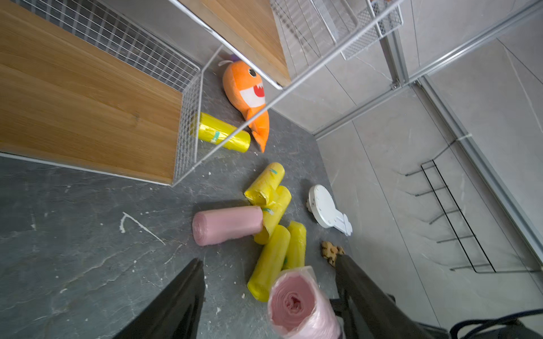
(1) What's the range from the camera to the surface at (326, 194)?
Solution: 647 mm, roughly.
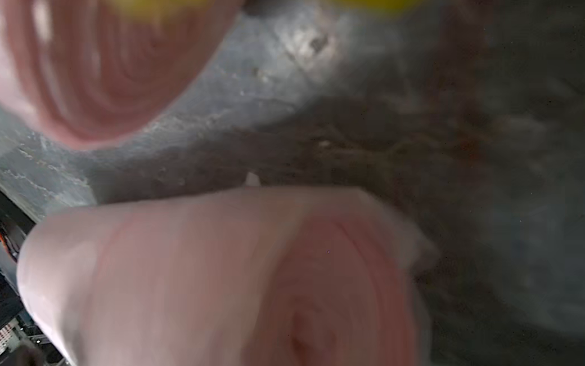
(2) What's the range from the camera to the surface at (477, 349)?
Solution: 86 mm, roughly.
